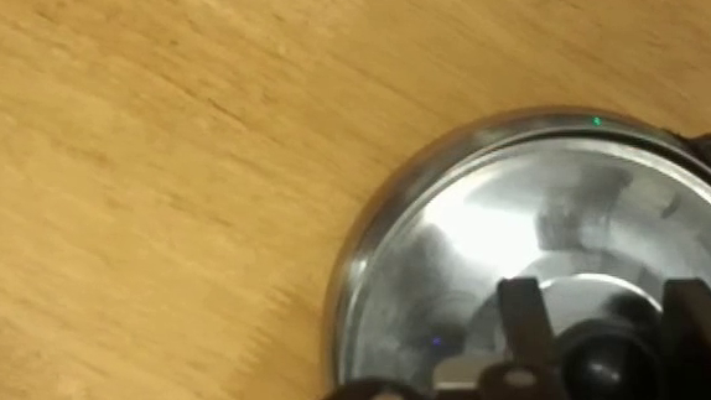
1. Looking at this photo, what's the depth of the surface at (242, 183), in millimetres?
~267 mm
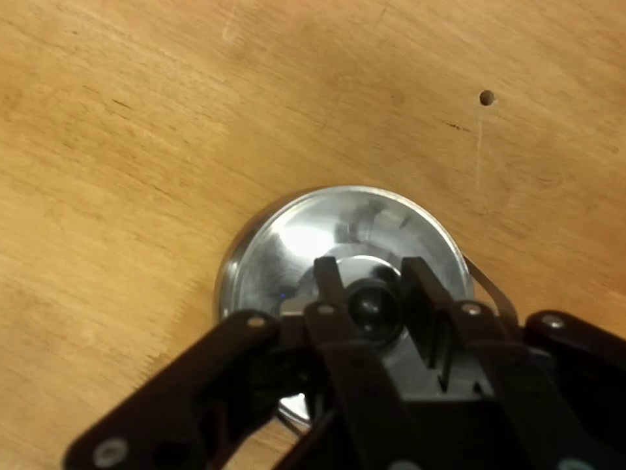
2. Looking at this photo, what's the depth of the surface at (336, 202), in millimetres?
~187 mm
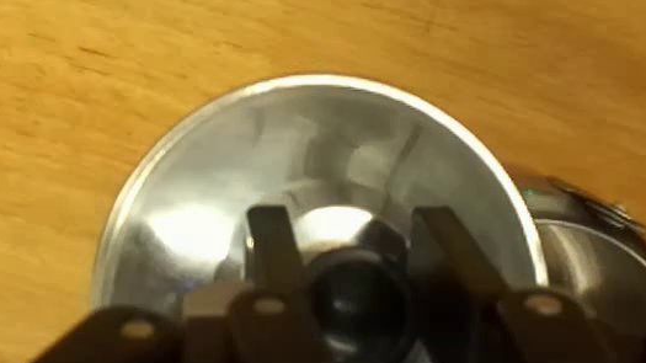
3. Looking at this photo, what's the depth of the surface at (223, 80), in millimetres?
~313 mm
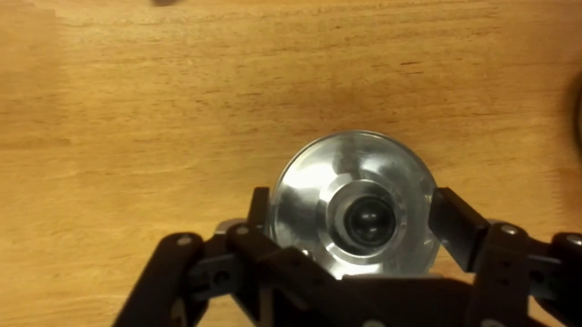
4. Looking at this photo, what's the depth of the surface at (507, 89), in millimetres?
~204 mm
